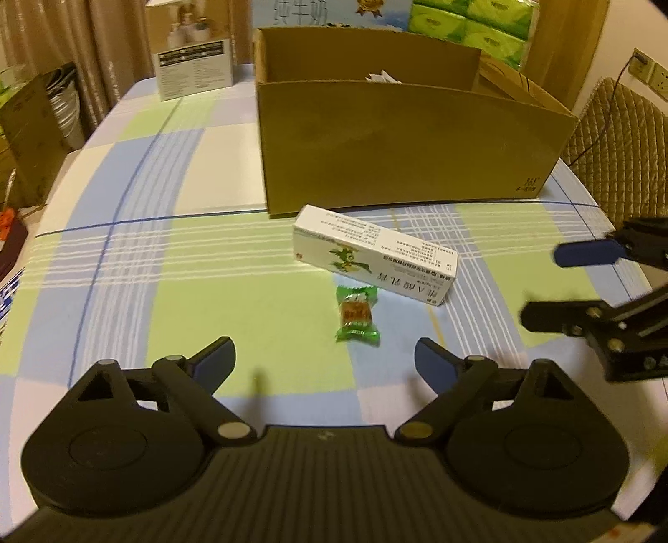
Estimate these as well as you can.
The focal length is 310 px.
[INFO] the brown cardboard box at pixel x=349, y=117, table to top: 12.7 centimetres
